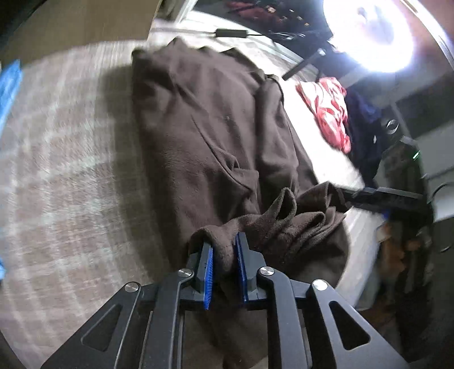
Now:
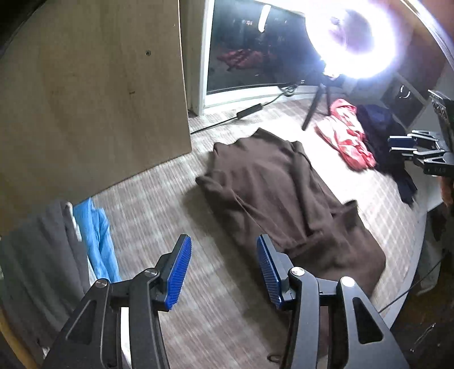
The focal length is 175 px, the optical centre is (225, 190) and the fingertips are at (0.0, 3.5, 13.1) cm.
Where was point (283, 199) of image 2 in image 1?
[235, 113]
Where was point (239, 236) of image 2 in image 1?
[154, 119]
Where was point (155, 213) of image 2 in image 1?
[67, 82]
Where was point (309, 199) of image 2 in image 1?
[271, 128]
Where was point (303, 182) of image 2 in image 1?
[268, 107]
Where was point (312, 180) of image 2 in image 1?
[280, 111]
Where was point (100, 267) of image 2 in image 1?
out of view
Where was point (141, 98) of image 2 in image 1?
out of view
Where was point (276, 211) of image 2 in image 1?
[220, 119]
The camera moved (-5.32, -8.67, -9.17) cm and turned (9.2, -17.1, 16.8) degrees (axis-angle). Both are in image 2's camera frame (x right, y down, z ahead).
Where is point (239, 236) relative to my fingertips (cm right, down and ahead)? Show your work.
In image 1: (154, 119)
Lens distortion: large, but it has little effect on this depth
Corrected for the turn = (154, 119) rotated by (-9.2, 17.1, -16.8) degrees = (200, 167)
Shift in y = 167 - 236 = -69 px
Pixels from centre = 167 - 190 = -23 px
Depth = (focal length · move down - pixels from centre · move ahead) / shift = (175 · (-8.67) - (-23) · (-9.17)) / (-69) = (-1517.25 - 210.91) / (-69) = -1728.16 / (-69) = 25.0 cm
Right of the camera = (x - centre x) · depth / focal length = (239 - 225) · 25.0 / 175 = 2.0 cm
Down from the camera = (y - centre y) · depth / focal length = (236 - 190) · 25.0 / 175 = 6.6 cm
From the fingertips = (right, down, depth) - fingertips = (2.0, 6.6, 25.0) - (0.0, 3.5, 13.1) = (2.0, 3.1, 11.9) cm
Between the fingers? no
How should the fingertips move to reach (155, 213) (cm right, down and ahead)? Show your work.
In image 1: (67, 82)
Lens distortion: too large to triangulate
Depth by eye ≈ 26.5 cm
Right of the camera ≈ -11.3 cm
Down from the camera ≈ 3.6 cm
From the fingertips = (right, down, depth) - fingertips = (-11.3, 3.6, 26.5) - (0.0, 3.5, 13.1) = (-11.3, 0.1, 13.4) cm
Between the fingers? no
